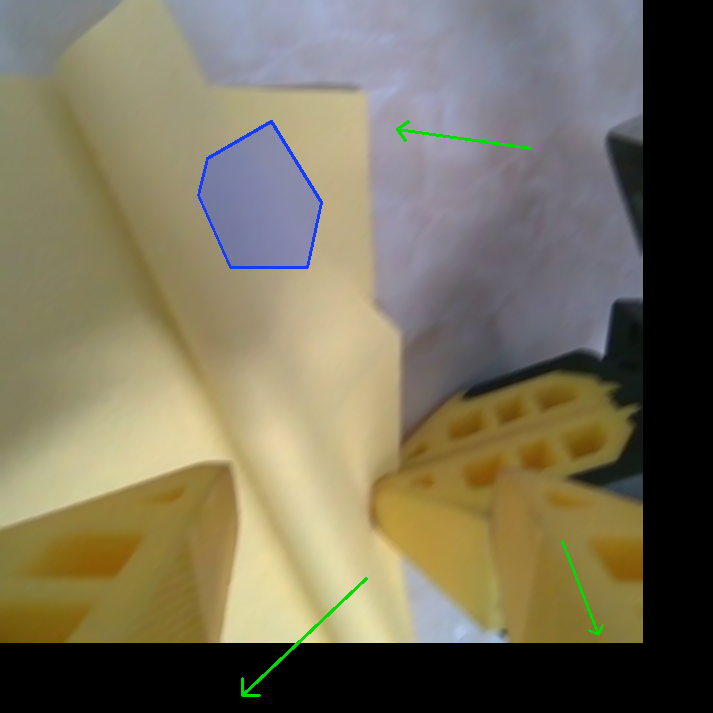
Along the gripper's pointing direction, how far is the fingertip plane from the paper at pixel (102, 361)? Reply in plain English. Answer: To be level with the paper at pixel (102, 361), the gripper must still advance 22 mm.
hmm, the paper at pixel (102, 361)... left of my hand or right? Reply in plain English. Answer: The side of the gripper that the paper at pixel (102, 361) is on is the left.
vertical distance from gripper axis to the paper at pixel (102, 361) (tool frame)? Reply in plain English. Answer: Relative to where the jaws point in the wrist view, the paper at pixel (102, 361) is 9 mm up.
